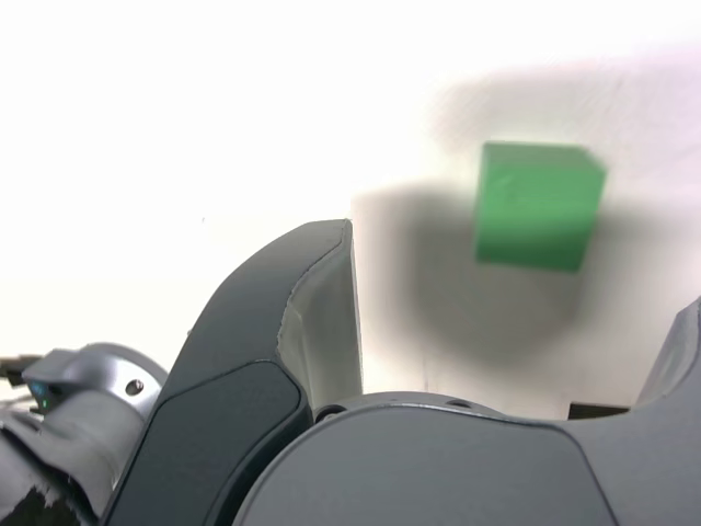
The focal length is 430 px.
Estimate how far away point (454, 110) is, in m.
0.183
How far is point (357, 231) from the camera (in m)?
0.221
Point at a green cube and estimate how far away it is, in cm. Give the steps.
Position in the image: (539, 197)
Edge pixels: (477, 199), (596, 211)
Apparent size = √((596 - 477)² + (211 - 199)²) = 120 px
True size ≈ 4.0 cm
Depth = focal length · true size / apparent size = 430 · 4.0 / 120 = 14.3 cm
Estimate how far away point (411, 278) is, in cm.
22.5
